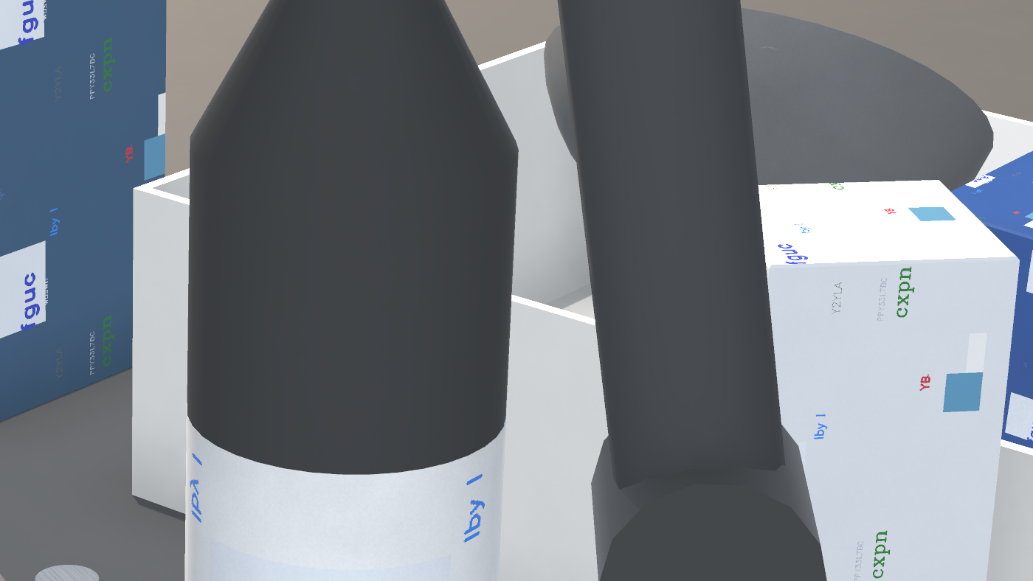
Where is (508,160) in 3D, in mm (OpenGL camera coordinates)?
(-2, 34, -883)

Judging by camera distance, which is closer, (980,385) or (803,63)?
(980,385)

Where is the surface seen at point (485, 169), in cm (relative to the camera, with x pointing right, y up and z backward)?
(-0.8, 3.2, -87.2)

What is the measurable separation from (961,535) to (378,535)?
0.572 feet

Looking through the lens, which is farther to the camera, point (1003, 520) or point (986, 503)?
point (1003, 520)

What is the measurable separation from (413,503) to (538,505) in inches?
9.31

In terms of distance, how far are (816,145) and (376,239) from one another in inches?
13.92

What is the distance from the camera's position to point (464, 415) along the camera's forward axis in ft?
2.924

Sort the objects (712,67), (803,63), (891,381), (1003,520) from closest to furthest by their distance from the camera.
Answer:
(712,67) → (891,381) → (1003,520) → (803,63)

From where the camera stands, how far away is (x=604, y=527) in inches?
30.80

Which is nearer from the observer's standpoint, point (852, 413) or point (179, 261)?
point (852, 413)

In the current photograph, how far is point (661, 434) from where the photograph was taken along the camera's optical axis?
2.519 feet

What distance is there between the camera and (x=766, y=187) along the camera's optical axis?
0.969m

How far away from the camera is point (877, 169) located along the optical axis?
46.90 inches

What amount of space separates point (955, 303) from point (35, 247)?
475 mm

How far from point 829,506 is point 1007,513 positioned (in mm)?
98

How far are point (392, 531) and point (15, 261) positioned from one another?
42.7 cm

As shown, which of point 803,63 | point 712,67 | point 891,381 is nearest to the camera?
point 712,67

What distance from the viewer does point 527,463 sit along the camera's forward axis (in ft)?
3.678

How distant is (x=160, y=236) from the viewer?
1.193 metres

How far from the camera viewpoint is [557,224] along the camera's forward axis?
1.426m

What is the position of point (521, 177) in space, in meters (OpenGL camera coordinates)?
(0.002, 0.047, -1.394)

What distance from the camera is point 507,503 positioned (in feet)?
3.711
